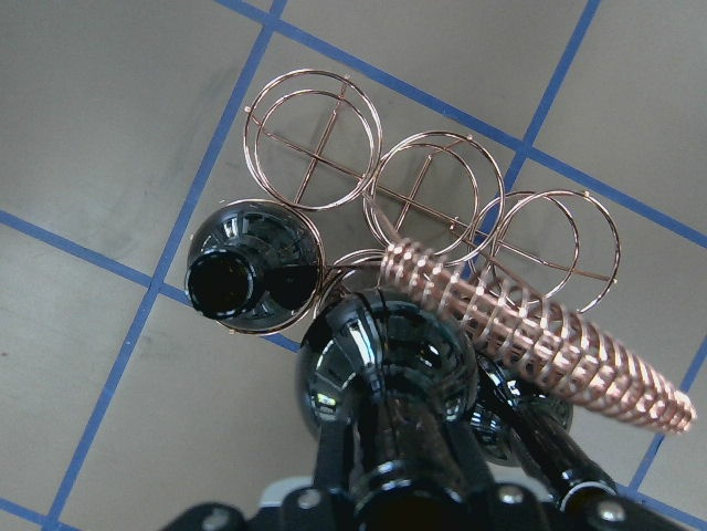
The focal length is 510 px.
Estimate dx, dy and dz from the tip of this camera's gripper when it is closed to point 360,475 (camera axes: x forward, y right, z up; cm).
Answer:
(-3.8, -1.1, 1.0)

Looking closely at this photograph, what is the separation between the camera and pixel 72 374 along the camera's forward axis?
442 millimetres

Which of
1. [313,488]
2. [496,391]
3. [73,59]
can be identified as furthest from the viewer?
[73,59]

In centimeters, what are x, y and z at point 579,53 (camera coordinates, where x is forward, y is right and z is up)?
(43.1, 18.6, 17.7)

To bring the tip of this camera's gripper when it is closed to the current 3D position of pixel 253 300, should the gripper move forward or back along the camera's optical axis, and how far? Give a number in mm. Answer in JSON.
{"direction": "forward", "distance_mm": 28}

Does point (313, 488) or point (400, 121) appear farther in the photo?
point (400, 121)

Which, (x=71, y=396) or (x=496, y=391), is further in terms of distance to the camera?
(x=71, y=396)

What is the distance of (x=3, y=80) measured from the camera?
1.348 feet

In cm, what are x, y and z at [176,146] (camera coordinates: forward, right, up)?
(42.3, -15.3, 9.6)

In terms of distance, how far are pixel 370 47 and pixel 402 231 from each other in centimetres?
15.5

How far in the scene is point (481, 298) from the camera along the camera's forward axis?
0.407 feet

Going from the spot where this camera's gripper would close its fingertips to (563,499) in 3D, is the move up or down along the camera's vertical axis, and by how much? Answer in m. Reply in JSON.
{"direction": "down", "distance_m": 0.034}

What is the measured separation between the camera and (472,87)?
430mm

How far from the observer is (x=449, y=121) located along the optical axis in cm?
43.2

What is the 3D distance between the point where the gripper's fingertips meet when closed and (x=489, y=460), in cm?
16.1

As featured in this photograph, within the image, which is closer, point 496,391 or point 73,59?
point 496,391

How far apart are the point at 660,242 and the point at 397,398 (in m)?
0.392

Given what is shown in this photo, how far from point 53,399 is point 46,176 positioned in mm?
192

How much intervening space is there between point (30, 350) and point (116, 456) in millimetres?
119

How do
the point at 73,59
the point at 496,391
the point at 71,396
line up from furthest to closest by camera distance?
the point at 71,396
the point at 73,59
the point at 496,391

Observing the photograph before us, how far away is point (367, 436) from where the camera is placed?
13.9 centimetres

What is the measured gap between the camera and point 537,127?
1.432 feet

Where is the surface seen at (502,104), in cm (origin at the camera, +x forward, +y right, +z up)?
(43.3, 12.0, 13.4)

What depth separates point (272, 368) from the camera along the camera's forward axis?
17.69 inches

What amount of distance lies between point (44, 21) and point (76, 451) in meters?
0.364

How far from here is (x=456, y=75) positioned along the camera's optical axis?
428 millimetres

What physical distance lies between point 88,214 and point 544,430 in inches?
15.09
